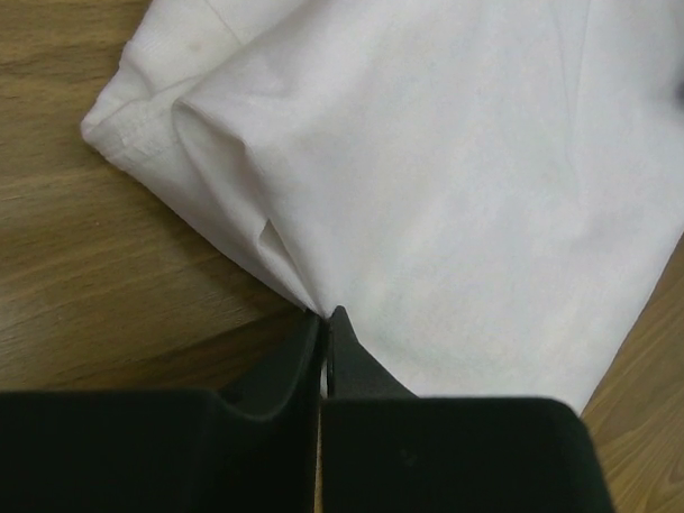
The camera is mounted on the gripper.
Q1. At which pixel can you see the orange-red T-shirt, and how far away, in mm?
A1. not in this picture

Q2. How far back from the lens is the brown wooden table at (83, 277)? Roughly is fine.
A2. 121 mm

Q3. From this vantage point, how far off is the spot at pixel (35, 92)? Roughly is fine.
A3. 117 mm

